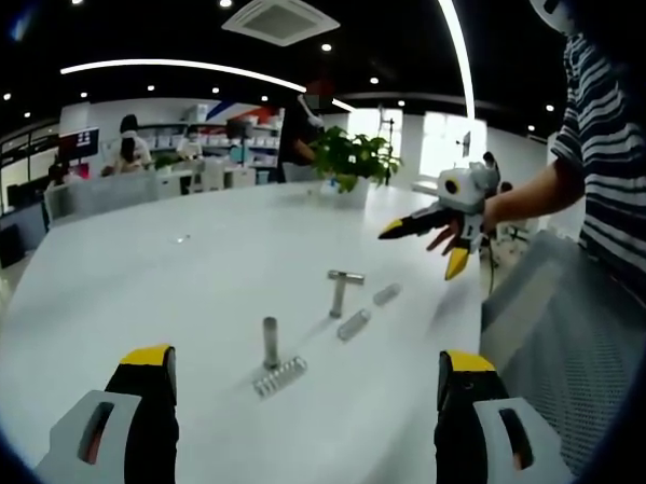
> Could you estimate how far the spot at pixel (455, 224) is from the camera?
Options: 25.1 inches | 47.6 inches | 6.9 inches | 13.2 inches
13.2 inches
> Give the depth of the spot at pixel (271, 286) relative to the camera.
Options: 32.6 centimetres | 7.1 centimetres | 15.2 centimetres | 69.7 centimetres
32.6 centimetres
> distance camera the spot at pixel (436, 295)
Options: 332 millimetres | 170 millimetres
332 millimetres
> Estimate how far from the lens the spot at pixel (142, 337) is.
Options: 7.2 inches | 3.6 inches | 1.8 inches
7.2 inches
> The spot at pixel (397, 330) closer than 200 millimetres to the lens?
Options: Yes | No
No
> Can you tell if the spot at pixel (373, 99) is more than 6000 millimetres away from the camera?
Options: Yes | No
No
